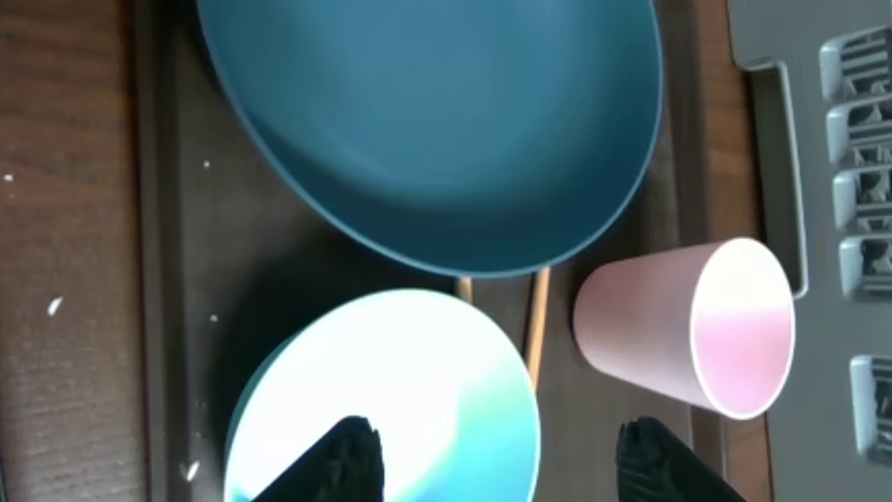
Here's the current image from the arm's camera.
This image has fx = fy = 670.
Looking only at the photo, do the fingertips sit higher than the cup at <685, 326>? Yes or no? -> no
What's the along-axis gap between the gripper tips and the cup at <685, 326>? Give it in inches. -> 5.9in
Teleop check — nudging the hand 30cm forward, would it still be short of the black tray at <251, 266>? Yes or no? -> no
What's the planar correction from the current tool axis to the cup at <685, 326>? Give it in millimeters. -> 76mm to the right, 83mm down
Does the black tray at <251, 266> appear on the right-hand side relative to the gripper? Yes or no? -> no
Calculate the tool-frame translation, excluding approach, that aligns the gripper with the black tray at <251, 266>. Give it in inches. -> 3.6in to the left, 2.1in down
